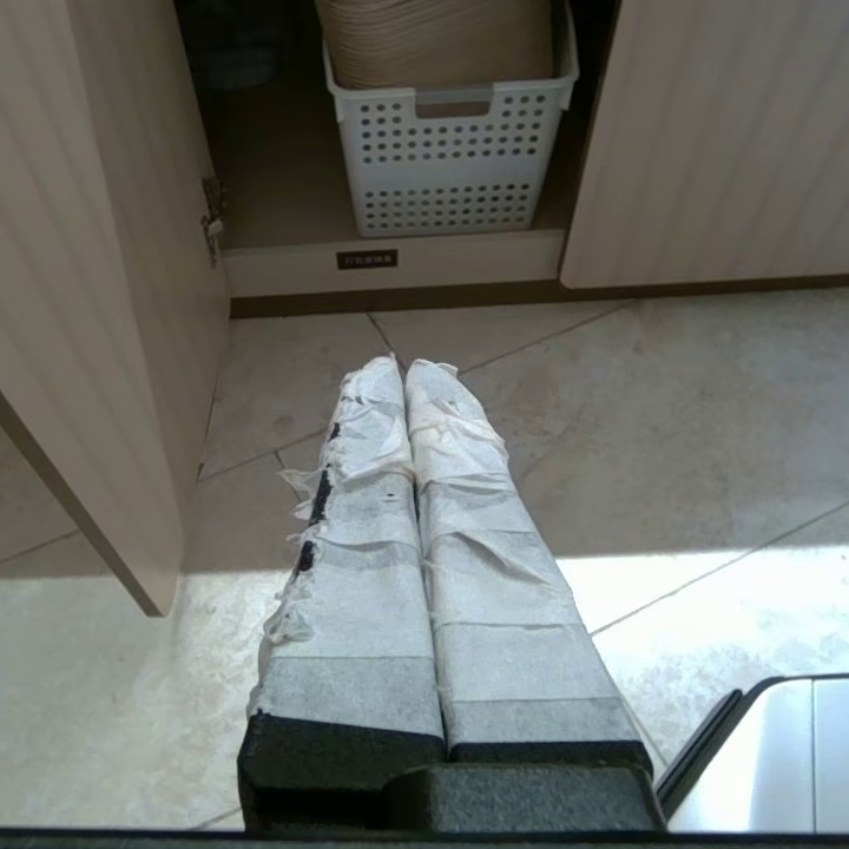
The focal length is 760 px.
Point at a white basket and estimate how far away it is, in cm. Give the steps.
Location: (445, 172)
Edge pixels: (345, 150), (558, 120)
Apparent size = √((558 − 345)² + (150 − 120)²) = 215 px
Physical size ≈ 23.0 cm
Depth = focal length × physical size ÷ apparent size = 760 × 23.0 ÷ 215 = 81.3 cm
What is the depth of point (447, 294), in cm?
95.8
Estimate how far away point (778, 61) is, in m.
0.677
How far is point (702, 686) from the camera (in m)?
0.687
